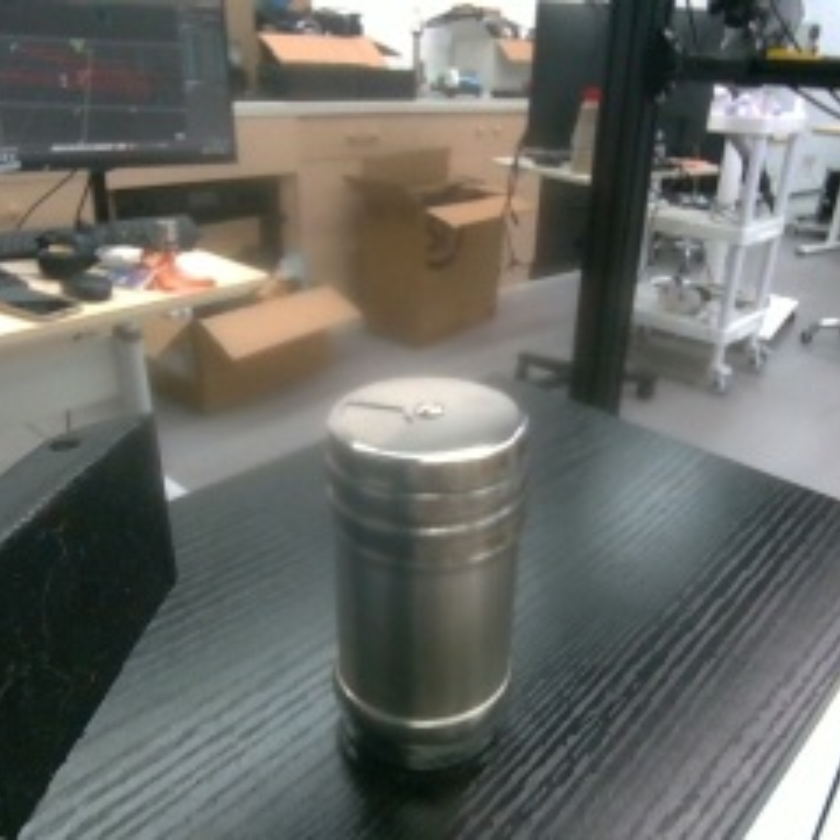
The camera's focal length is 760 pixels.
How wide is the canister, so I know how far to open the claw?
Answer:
0.036 m
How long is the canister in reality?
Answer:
0.086 m
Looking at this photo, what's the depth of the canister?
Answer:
0.145 m
